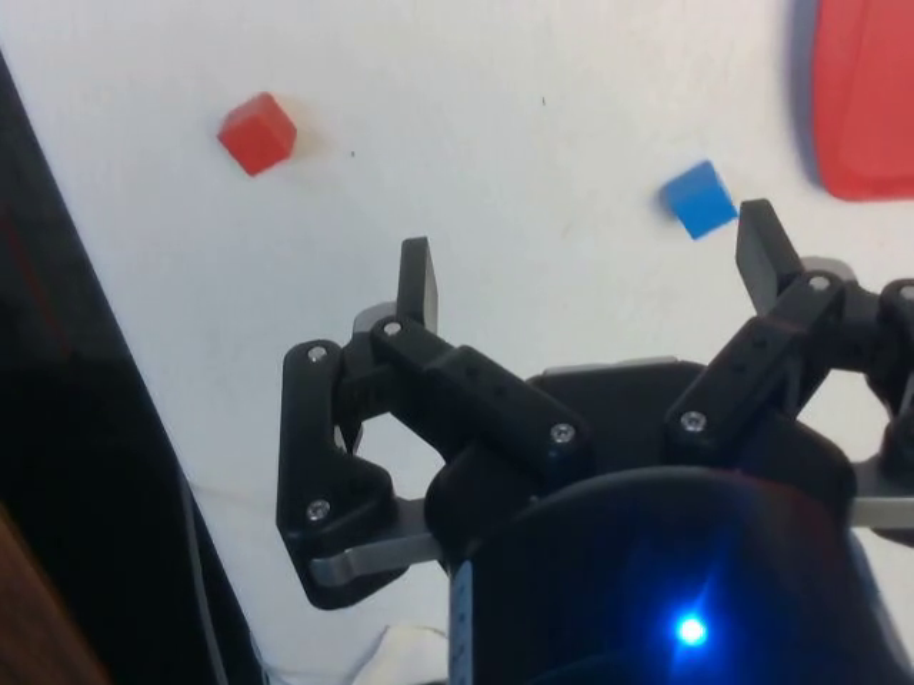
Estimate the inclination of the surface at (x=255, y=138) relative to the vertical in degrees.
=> 89
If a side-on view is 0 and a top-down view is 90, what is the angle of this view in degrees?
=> 51
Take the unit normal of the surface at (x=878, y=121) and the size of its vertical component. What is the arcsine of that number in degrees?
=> 87
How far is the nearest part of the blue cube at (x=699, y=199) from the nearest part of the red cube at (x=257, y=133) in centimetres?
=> 21.3
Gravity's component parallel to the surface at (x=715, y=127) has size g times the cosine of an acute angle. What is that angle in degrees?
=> 90
